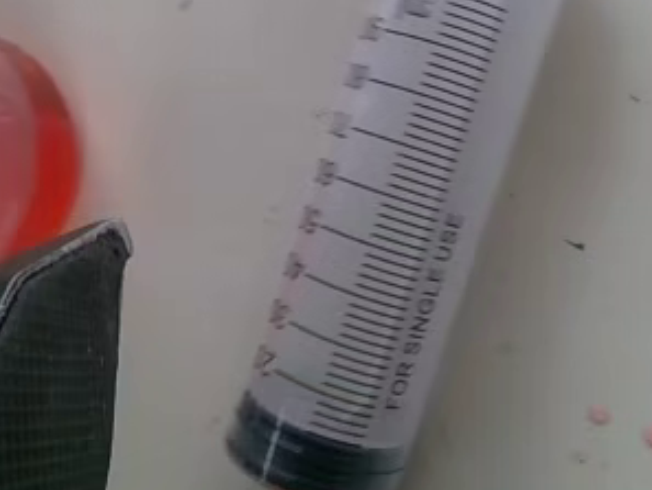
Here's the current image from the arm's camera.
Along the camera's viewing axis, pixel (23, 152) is 0.190 meters out.
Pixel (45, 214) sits 0.199 meters from the camera.
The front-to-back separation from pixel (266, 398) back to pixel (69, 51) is 0.036 meters.
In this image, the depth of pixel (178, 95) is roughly 0.200 meters.
